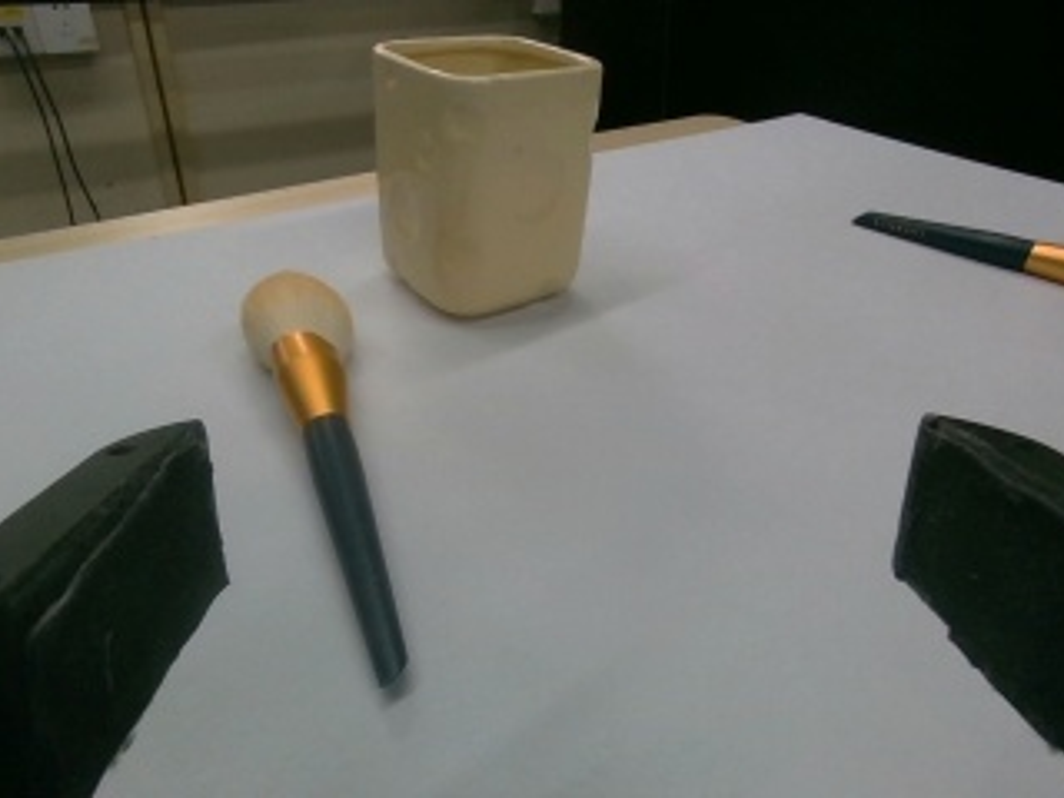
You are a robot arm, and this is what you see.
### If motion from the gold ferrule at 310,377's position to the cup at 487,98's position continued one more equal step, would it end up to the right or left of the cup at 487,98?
right

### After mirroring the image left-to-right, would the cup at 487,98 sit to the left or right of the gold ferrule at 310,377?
left

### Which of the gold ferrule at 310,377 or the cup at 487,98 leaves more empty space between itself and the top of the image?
the gold ferrule

